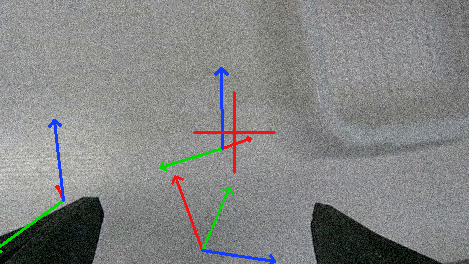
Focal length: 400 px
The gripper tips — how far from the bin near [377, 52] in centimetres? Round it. 34
